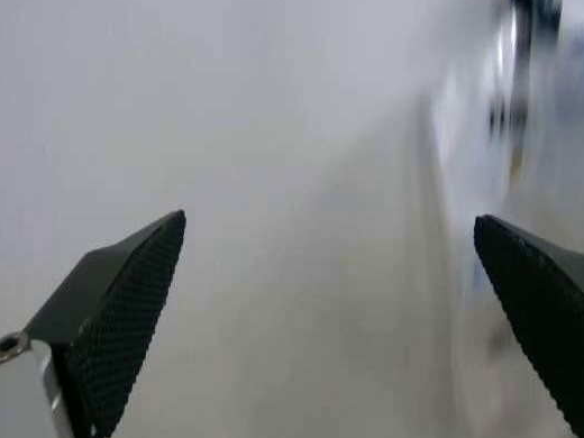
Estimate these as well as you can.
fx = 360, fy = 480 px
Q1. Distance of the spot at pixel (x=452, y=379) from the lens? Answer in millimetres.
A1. around 506 mm

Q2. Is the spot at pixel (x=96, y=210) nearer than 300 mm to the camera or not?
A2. no

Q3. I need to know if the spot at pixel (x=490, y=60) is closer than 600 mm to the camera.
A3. yes

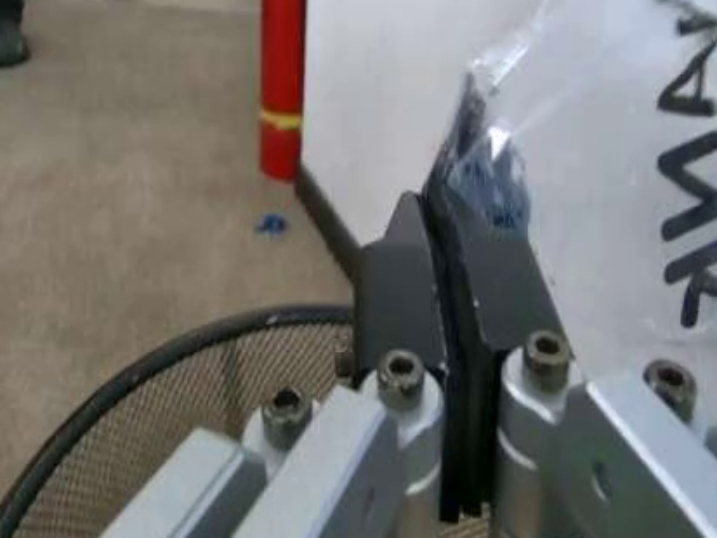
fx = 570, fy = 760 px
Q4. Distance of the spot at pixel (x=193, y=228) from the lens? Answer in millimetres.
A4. around 877 mm

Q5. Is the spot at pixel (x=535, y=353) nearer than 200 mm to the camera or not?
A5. yes

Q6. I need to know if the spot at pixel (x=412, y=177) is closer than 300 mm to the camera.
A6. no

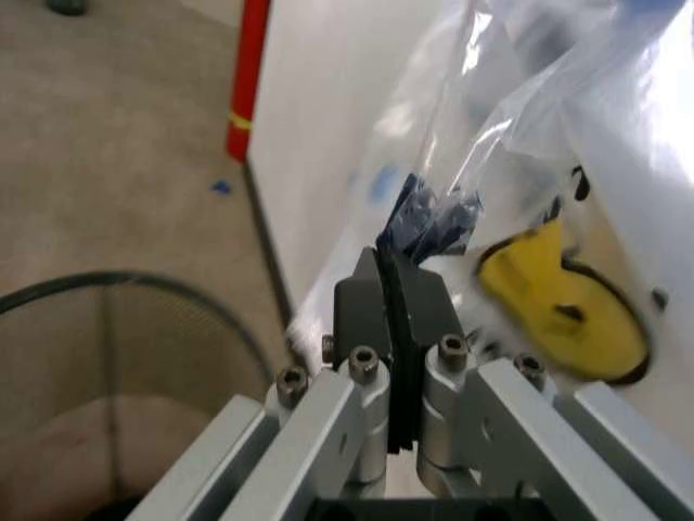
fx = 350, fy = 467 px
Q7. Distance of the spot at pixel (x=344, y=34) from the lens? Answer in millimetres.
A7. around 513 mm

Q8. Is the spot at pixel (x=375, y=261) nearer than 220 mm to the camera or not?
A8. yes

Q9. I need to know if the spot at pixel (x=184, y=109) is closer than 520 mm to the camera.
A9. no

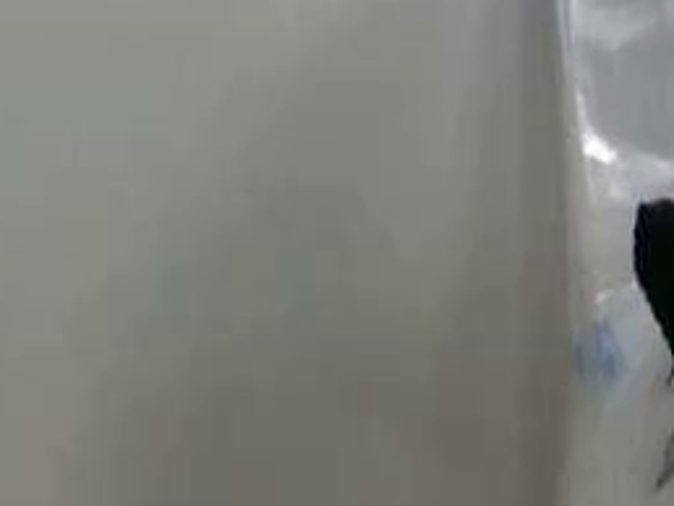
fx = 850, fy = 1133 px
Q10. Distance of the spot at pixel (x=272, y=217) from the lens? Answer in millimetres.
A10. around 496 mm

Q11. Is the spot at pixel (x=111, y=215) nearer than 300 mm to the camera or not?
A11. no

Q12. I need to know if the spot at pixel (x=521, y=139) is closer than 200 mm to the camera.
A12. no

